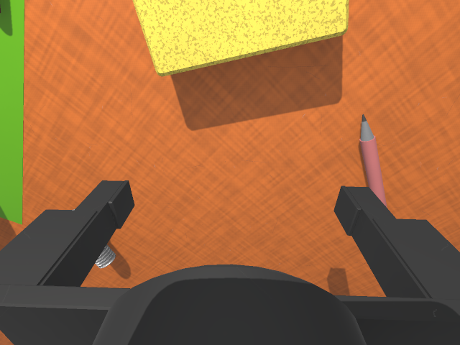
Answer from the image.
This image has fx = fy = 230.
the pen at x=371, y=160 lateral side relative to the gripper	right
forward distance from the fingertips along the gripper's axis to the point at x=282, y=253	0.076 meters
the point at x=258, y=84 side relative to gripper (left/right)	right
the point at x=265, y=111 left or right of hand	right
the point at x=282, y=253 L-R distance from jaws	0.052 meters to the right
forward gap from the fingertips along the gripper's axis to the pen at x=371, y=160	0.067 meters
